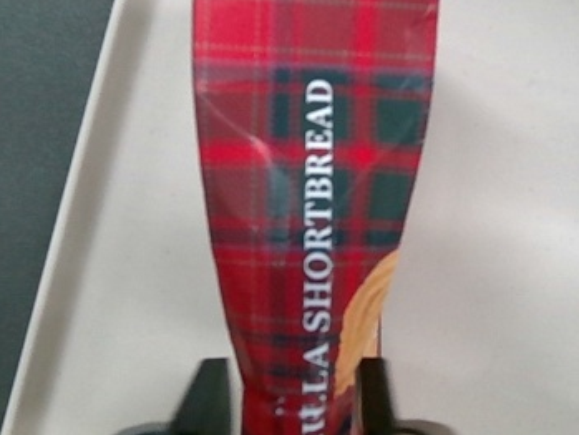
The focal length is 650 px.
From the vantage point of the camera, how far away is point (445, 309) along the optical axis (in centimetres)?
20.5

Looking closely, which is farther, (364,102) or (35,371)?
(35,371)

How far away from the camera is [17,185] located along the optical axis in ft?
0.641

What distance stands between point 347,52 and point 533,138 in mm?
116

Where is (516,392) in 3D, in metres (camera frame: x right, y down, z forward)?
(0.075, 0.057, 0.210)

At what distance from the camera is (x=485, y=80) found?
0.194 metres

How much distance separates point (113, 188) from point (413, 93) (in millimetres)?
119

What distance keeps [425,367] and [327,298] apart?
109mm

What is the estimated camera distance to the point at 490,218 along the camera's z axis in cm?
20.1

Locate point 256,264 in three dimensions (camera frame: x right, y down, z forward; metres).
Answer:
(-0.005, 0.008, 0.110)

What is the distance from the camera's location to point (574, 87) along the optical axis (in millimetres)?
195

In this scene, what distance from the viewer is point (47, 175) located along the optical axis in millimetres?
195

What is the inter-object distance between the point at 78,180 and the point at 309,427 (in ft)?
0.369

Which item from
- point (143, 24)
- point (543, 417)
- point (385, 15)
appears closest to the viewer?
point (385, 15)

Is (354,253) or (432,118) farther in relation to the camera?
(432,118)

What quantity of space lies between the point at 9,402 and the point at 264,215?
0.141 m

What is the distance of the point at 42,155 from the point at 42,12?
41 millimetres

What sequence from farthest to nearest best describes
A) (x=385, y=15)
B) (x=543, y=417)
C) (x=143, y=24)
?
(x=543, y=417)
(x=143, y=24)
(x=385, y=15)

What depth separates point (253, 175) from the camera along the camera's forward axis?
4.20 inches

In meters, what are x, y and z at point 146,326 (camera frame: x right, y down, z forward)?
(-0.043, 0.033, 0.204)

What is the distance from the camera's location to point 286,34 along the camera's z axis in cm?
10.2

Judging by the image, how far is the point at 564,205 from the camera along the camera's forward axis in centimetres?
20.1

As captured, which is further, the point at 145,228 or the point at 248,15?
the point at 145,228
